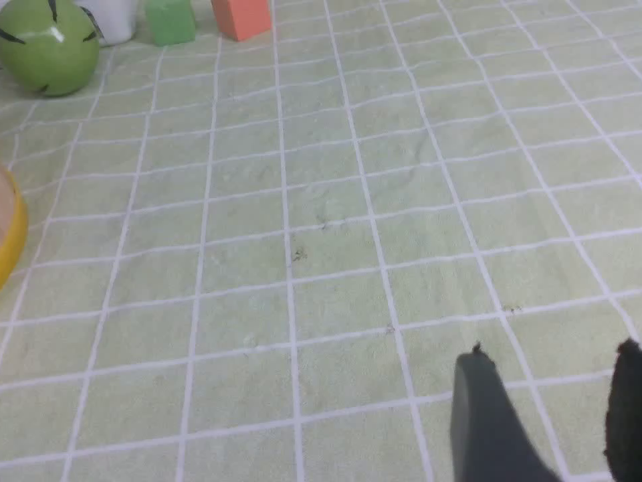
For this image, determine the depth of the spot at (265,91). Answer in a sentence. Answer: The camera sees the spot at (265,91) at a depth of 45.6 cm.
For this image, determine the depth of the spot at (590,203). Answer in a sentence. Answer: The camera sees the spot at (590,203) at a depth of 32.1 cm.
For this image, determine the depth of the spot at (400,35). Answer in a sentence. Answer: The camera sees the spot at (400,35) at a depth of 48.6 cm.
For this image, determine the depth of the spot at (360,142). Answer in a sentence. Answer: The camera sees the spot at (360,142) at a depth of 39.0 cm.
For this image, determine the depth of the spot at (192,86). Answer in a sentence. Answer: The camera sees the spot at (192,86) at a depth of 47.8 cm.
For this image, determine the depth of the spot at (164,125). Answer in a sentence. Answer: The camera sees the spot at (164,125) at a depth of 44.1 cm.
